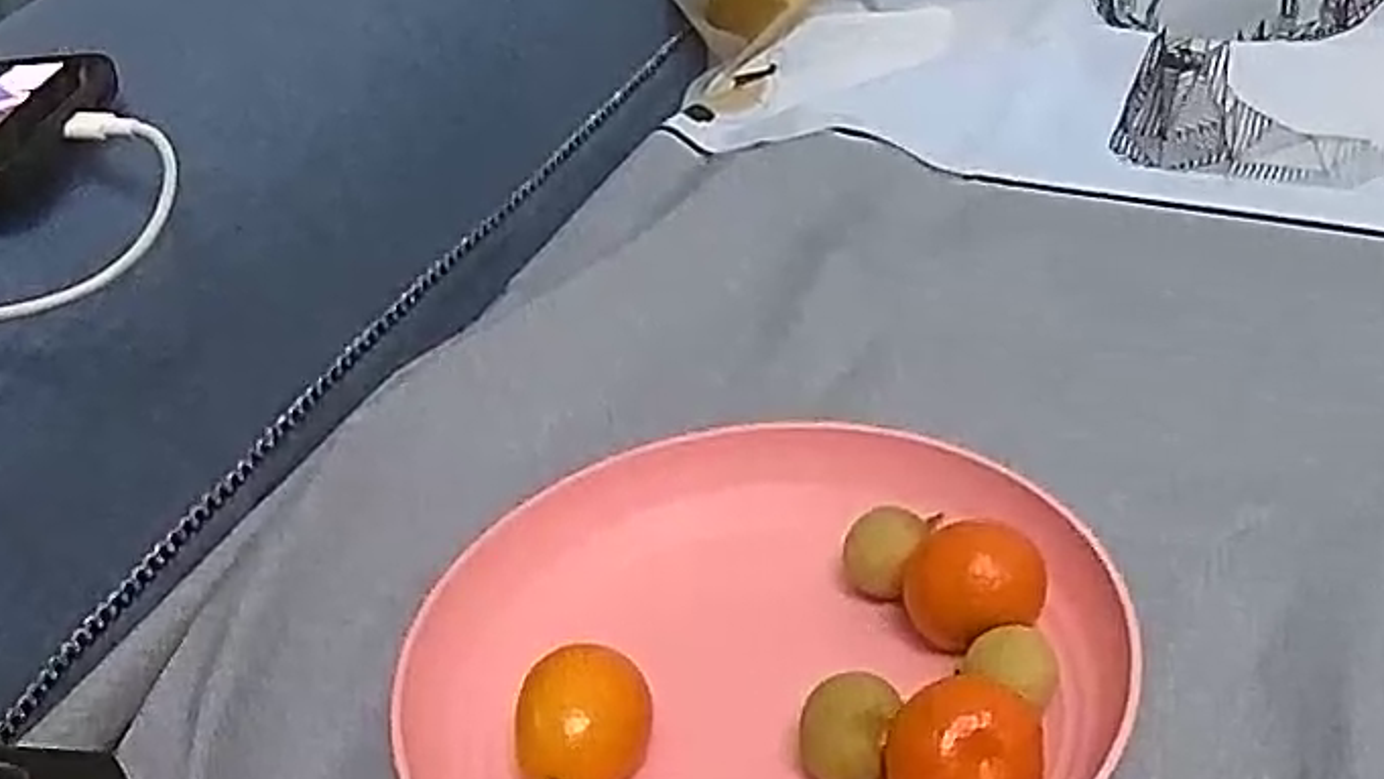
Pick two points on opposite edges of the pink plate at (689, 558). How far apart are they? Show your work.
Physical size: about 19.4 cm
Edge pixels: (393, 698), (1137, 698)
Apparent size = 1137 - 393 = 744 px
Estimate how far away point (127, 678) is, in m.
0.398
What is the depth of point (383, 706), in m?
0.410
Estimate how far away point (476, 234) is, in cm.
57.1
